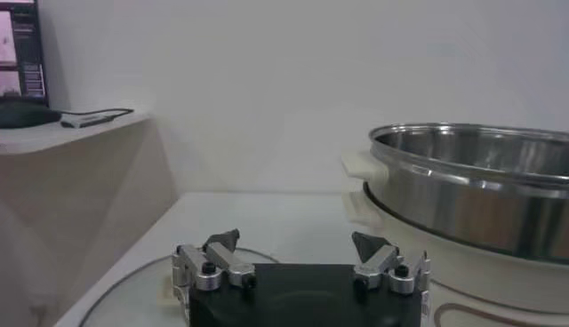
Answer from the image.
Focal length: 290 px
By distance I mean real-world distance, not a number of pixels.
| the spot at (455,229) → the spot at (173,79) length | 66 cm |
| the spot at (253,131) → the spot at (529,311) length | 59 cm |
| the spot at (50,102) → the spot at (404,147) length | 84 cm |
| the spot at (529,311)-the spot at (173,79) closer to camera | the spot at (529,311) |
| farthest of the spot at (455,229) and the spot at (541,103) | the spot at (541,103) |
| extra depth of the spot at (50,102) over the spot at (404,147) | 26 cm |
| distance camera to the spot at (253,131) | 72 cm |
